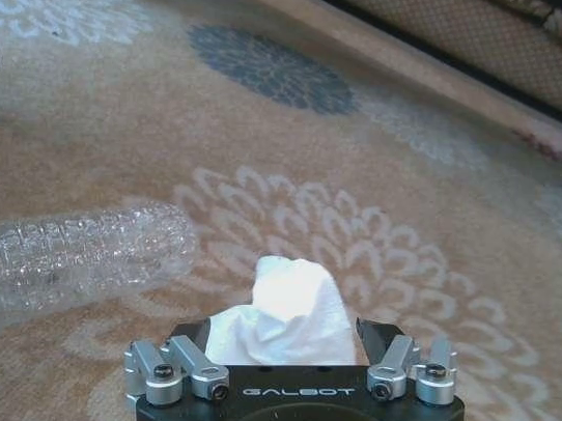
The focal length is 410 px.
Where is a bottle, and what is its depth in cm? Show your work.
Location: (53, 259)
Endpoints: (58, 215), (68, 307)
Apparent size = sqrt((68 - 58)^2 + (307 - 215)^2) = 93 px
Real size: about 5.9 cm
Depth = focal length * real size / apparent size = 410 * 5.9 / 93 = 26.0 cm
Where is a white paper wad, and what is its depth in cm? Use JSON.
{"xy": [285, 319], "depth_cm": 26.7}
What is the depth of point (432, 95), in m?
1.17
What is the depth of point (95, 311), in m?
0.28
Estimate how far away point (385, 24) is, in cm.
171.7
